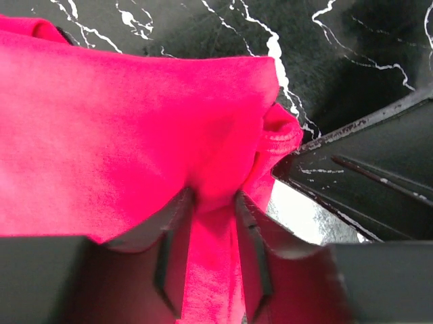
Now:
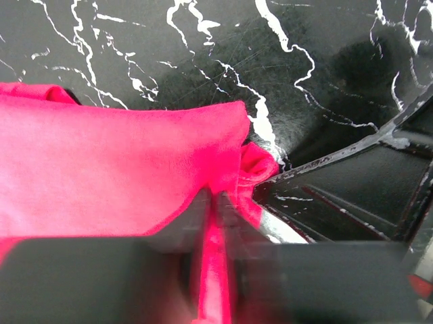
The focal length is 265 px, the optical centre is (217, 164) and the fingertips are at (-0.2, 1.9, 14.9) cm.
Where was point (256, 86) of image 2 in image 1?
[268, 20]
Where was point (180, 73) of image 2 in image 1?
[178, 4]
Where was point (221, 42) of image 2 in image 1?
out of view
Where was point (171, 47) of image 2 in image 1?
out of view
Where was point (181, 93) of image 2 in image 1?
[180, 29]
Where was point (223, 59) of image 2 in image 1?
out of view
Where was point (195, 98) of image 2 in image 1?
[196, 35]
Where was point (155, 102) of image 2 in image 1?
[150, 41]
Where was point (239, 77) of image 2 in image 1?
[248, 9]
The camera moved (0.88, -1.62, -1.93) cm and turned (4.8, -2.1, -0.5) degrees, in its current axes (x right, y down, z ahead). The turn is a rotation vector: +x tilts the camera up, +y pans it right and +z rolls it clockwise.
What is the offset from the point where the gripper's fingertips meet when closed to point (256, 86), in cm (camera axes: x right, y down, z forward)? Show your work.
Same point in image 1: (268, 20)
Lens distortion: small
With the camera's turn undone = (268, 20) rotated by (-4.8, 2.1, 0.5) degrees = (277, 47)
Parallax in y = 47 - 86 = -39 px
Pixels from centre = 47 - 164 = -117 px
Depth = (focal length * move down - pixels from centre * move ahead) / parallax = (265 * (-1.62) - (-117) * (-1.93)) / (-39) = (-429.3 - 225.81) / (-39) = -655.11 / (-39) = 16.8 cm
Right of the camera = (x - centre x) * depth / focal length = (256 - 217) * 16.8 / 265 = 2.5 cm
Down from the camera = (y - centre y) * depth / focal length = (86 - 164) * 16.8 / 265 = -4.9 cm
Offset = (right, down, depth) - fingertips = (2.5, -4.9, 16.8) - (-0.2, 1.9, 14.9) = (2.7, -6.8, 1.9) cm
Would closing now pinch that exact spot? no
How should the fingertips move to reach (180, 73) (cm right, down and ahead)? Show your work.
Same point in image 1: (178, 4)
Lens distortion: small
With the camera's turn undone = (178, 4) rotated by (-4.8, 2.1, 0.5) degrees = (191, 33)
Parallax in y = 33 - 73 = -40 px
Pixels from centre = 33 - 164 = -131 px
Depth = (focal length * move down - pixels from centre * move ahead) / parallax = (265 * (-1.62) - (-131) * (-1.93)) / (-40) = (-429.3 - 252.83) / (-40) = -682.13 / (-40) = 17.1 cm
Right of the camera = (x - centre x) * depth / focal length = (180 - 217) * 17.1 / 265 = -2.4 cm
Down from the camera = (y - centre y) * depth / focal length = (73 - 164) * 17.1 / 265 = -5.9 cm
Offset = (right, down, depth) - fingertips = (-2.4, -5.9, 17.1) - (-0.2, 1.9, 14.9) = (-2.2, -7.8, 2.2) cm
Would closing now pinch that exact spot? no
